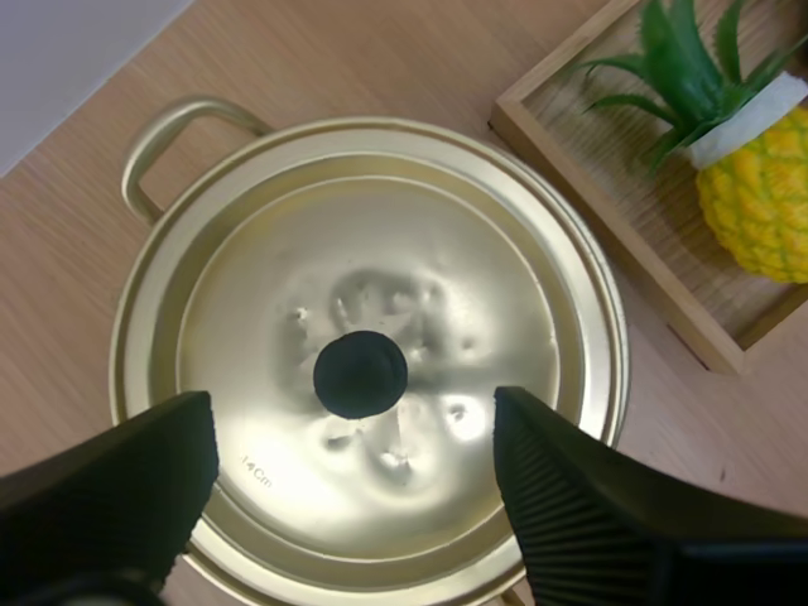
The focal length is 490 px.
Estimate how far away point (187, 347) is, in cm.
16.9
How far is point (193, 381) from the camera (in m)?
0.170
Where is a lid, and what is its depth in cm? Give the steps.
Position in the image: (380, 227)
Endpoints: (110, 361), (628, 361)
Size in the image = 628 − 110 = 518 px
Physical size ≈ 17.3 cm
Distance from the camera = focal length × physical size / size in the image = 490 × 17.3 / 518 = 16.4 cm
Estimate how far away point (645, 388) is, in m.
0.232
